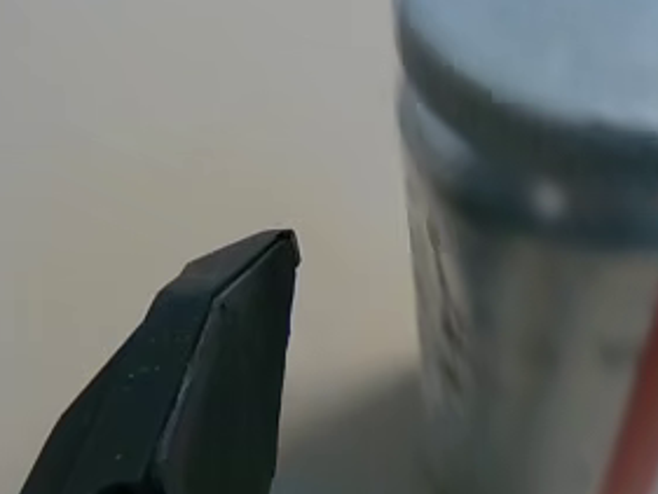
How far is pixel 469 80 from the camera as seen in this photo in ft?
0.29

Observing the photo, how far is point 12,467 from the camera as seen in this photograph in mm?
185

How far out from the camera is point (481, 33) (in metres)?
0.09

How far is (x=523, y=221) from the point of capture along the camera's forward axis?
0.320ft

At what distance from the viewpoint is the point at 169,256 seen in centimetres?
21.2

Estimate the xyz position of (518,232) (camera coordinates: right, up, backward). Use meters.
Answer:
(0.021, 0.002, -0.099)

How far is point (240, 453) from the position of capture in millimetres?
98

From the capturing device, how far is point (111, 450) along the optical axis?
81mm

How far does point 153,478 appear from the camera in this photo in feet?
0.26

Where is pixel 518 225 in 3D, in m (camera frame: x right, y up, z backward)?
(0.021, 0.002, -0.099)

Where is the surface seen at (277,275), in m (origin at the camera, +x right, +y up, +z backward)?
(-0.006, -0.003, -0.114)

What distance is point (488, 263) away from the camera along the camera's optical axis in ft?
0.35
